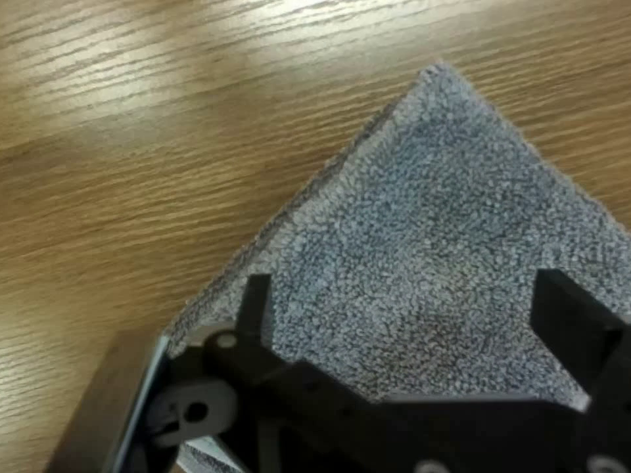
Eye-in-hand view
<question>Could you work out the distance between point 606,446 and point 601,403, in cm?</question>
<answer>They're about 1.4 cm apart.</answer>
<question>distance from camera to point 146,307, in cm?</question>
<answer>Somewhere near 21.0 cm.</answer>
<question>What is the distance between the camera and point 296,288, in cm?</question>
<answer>Roughly 18.1 cm.</answer>
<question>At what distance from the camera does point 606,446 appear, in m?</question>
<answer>0.071 m.</answer>
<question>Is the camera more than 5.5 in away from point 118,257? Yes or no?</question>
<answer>yes</answer>
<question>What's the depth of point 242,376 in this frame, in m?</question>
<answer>It's roughly 0.100 m from the lens.</answer>
